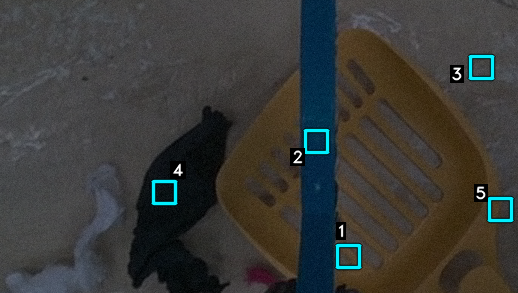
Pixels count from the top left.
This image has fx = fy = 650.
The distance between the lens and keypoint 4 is 29 cm.
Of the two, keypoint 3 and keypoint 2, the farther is keypoint 3.
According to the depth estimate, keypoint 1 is 31 cm from the camera.
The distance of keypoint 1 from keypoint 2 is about 17 cm.
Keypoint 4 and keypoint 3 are 16 cm apart.
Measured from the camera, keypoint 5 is 31 cm away.
